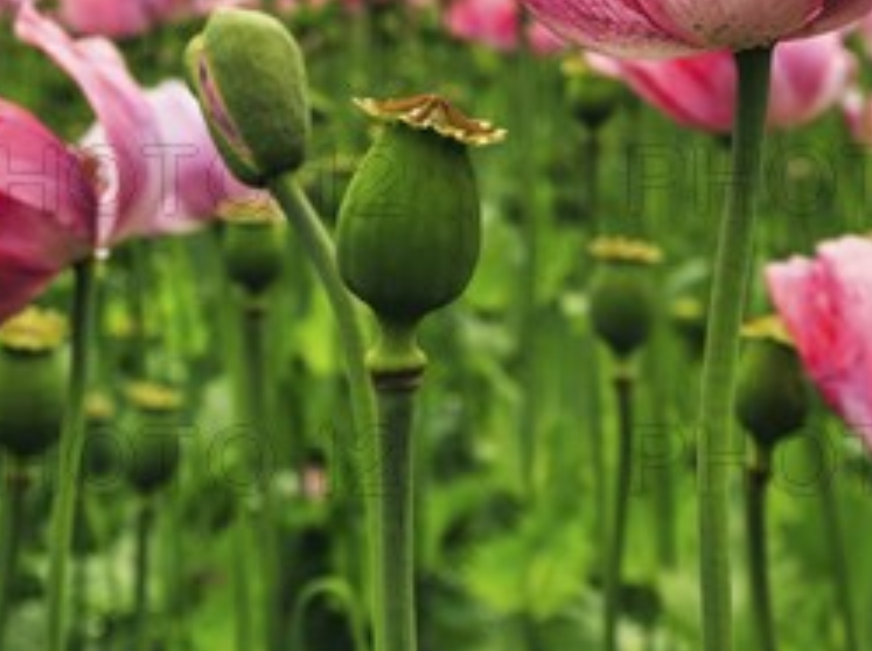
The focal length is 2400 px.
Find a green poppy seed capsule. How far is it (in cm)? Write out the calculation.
Pixel: (414, 208)
Opposite edges: (393, 327), (432, 96)
Span in the image = sqrt((432 - 393)^2 + (327 - 96)^2) = 234 px
Physical span ≈ 3.7 cm
Distance = focal length * physical span / span in the image = 2400 * 3.7 / 234 = 37.9 cm
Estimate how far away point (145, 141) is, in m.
0.545
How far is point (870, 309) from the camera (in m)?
0.532
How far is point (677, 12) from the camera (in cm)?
39.0
